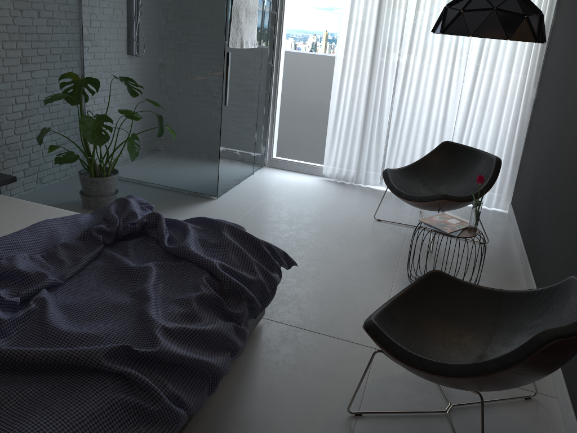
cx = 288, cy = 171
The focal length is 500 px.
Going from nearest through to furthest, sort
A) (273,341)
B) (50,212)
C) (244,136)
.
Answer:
(273,341), (50,212), (244,136)

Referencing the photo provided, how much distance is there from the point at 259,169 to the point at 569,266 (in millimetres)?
3330

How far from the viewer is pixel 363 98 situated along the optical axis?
494 cm

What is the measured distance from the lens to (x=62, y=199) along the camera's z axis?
408 cm

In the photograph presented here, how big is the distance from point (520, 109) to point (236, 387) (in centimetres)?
361

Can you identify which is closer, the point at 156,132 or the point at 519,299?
the point at 519,299

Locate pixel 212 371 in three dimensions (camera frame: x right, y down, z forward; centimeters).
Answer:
(-26, 68, 170)

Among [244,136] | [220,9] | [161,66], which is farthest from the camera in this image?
[244,136]

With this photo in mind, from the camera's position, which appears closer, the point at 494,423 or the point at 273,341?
the point at 494,423

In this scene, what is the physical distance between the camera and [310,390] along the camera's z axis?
2.22m

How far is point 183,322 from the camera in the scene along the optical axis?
1.75 meters

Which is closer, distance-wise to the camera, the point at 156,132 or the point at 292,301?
the point at 292,301

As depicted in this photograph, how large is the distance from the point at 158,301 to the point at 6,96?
9.16 ft

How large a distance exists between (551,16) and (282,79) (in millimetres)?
2542

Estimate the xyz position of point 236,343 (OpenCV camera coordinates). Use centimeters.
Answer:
(-19, 63, 184)

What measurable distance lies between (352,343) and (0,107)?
3.09 metres

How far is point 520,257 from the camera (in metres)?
3.75

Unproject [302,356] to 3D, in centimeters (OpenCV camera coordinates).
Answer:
(7, 91, 245)

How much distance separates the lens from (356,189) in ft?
16.5

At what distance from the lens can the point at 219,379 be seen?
1.72 m

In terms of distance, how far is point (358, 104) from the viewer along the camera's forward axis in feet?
16.2

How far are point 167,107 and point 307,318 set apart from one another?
7.84 feet

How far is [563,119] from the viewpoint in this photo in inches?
127
